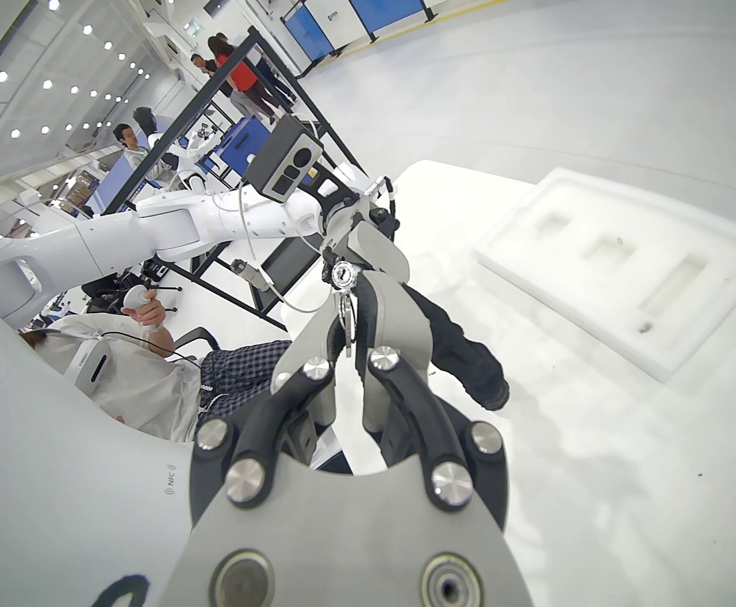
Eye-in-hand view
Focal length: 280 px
What's the z-distance of point (487, 115) from the camera?
It's 1.603 metres away.
What's the camera depth reading for point (100, 122)?
Around 4.637 metres.
Is point (467, 225) farther from the camera than point (609, 305), or is it the other way around?
The farther one is point (467, 225).
At what distance from the camera does the white foam tray near (575, 288) appear?
About 0.361 metres.
How far apart are point (507, 234) and the white foam tray near (575, 288) in real space, point to point?
My estimate is 0.146 metres.
Depth estimate for point (499, 27), please.
2.071 metres or so.
Please report how much more distance separates the camera from point (117, 292) than from point (507, 234).
Estimated 2.407 metres.
